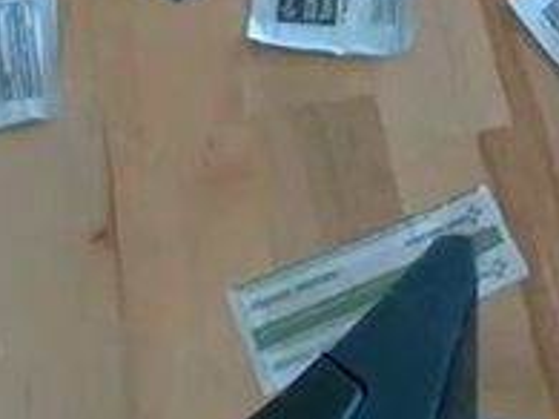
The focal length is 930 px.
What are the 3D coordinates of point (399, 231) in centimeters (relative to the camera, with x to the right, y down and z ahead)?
(3.9, 0.7, 30.2)

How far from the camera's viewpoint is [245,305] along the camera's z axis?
0.978 feet

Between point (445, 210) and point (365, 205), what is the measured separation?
0.026 metres

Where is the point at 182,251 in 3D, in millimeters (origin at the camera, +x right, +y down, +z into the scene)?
(-28, 12, 303)

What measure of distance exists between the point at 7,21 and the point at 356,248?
0.445ft

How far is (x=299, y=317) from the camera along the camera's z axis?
11.67 inches

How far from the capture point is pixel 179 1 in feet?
1.059

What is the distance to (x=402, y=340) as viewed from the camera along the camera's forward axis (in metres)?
0.079

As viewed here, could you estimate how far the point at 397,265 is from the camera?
299mm

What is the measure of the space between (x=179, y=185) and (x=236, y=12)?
0.062 metres

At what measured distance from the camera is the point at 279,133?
1.021 ft

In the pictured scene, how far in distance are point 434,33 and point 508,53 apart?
0.089ft

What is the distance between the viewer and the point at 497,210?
0.302 metres

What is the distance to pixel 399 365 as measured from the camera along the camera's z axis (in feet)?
0.243

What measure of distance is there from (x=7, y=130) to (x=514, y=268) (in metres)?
0.166

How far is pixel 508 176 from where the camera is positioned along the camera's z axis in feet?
1.000

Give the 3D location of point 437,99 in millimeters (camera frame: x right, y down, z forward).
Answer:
(54, -37, 312)
